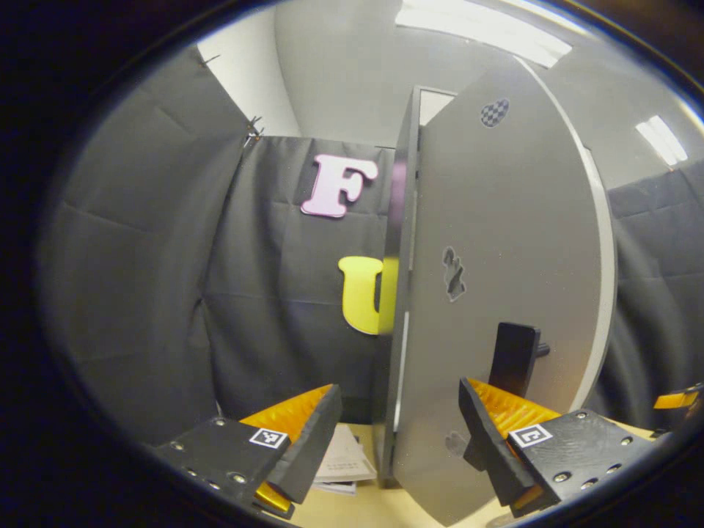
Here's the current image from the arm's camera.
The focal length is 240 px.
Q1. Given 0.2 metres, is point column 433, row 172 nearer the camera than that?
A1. No.

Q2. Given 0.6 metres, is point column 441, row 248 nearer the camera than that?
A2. Yes.

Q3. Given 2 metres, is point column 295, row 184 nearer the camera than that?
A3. Yes.

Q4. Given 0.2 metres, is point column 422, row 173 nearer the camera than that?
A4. No.

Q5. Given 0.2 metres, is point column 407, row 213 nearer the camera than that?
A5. No.

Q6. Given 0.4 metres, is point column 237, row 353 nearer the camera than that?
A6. No.

